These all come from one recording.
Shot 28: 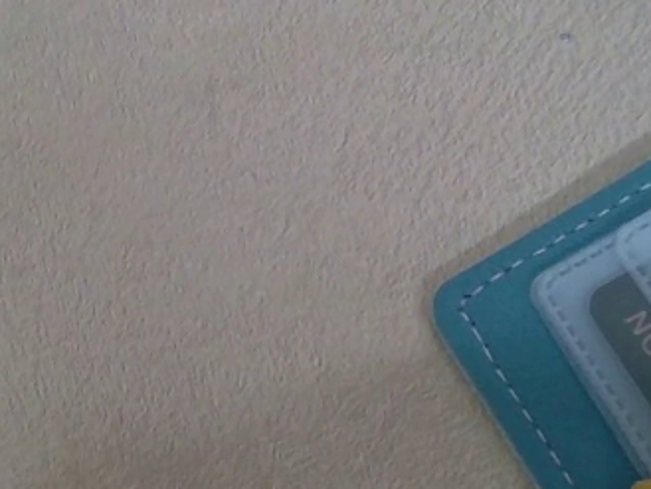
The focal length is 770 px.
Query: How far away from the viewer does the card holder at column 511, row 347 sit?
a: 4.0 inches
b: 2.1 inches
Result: a: 4.0 inches
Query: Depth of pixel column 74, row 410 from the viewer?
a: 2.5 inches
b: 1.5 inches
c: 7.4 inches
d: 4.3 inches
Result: d: 4.3 inches
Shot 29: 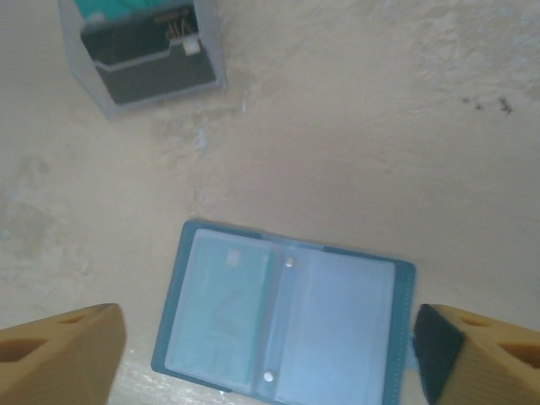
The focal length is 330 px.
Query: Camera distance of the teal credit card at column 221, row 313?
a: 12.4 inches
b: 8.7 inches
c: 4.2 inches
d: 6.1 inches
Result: b: 8.7 inches
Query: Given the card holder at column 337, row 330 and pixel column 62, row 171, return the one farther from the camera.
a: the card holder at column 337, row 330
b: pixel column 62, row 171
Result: b: pixel column 62, row 171
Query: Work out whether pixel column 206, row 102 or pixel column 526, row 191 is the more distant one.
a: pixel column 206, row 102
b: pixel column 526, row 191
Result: a: pixel column 206, row 102
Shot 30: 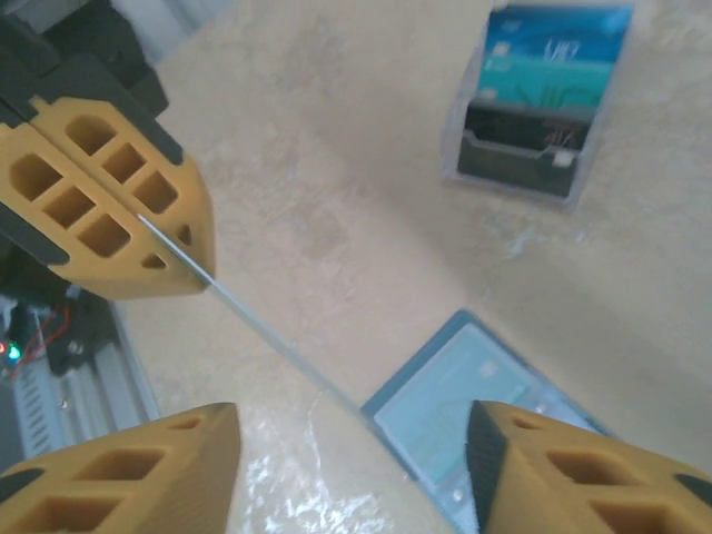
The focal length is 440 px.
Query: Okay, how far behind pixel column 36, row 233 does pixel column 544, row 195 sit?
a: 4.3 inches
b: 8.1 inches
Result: b: 8.1 inches
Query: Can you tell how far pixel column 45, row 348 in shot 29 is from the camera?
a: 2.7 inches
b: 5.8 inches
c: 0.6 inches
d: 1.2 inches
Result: a: 2.7 inches
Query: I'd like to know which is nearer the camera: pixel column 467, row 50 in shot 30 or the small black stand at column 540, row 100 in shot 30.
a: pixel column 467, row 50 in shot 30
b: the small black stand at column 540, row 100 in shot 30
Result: b: the small black stand at column 540, row 100 in shot 30
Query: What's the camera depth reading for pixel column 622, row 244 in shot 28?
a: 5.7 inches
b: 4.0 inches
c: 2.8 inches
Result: b: 4.0 inches
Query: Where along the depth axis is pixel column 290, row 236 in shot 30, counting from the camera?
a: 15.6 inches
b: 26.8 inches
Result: a: 15.6 inches
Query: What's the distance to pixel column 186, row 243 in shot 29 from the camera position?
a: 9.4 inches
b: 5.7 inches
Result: a: 9.4 inches
